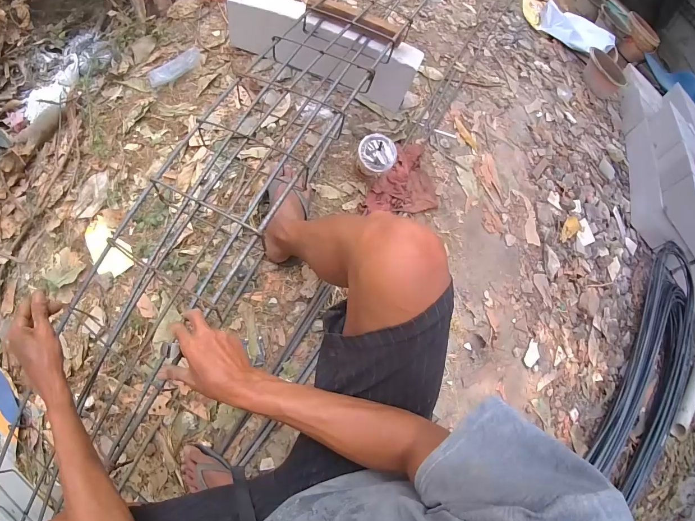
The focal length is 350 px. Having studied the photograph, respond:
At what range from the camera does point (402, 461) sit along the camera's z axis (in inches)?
13.81

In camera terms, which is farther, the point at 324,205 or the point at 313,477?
the point at 324,205

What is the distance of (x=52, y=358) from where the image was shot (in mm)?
280

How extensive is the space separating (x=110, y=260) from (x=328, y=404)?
65.5 centimetres

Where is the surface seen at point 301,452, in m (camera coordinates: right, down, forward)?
(-0.059, 0.288, 0.459)

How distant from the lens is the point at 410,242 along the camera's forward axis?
0.364 metres

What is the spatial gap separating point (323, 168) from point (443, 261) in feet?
1.869

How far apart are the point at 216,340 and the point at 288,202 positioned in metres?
0.394

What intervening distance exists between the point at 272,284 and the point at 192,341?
36.5 centimetres

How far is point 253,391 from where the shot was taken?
1.322ft

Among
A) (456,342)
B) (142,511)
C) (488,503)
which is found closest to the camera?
(488,503)

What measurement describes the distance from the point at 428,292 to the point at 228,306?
530 mm

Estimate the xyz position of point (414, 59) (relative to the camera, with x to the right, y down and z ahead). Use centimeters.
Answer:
(20.3, -53.1, 79.9)

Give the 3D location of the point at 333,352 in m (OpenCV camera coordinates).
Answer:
(-0.016, 0.114, 0.420)

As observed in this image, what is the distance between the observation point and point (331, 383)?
1.418 ft

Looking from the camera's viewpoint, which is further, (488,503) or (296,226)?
(296,226)

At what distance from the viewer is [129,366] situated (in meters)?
0.643

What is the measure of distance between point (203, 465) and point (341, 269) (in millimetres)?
519

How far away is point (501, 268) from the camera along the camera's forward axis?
90.7cm

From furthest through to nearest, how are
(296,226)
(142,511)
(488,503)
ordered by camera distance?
(296,226)
(142,511)
(488,503)

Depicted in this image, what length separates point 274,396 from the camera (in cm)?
40.2

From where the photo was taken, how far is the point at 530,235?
0.957 meters

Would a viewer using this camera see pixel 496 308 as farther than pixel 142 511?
Yes
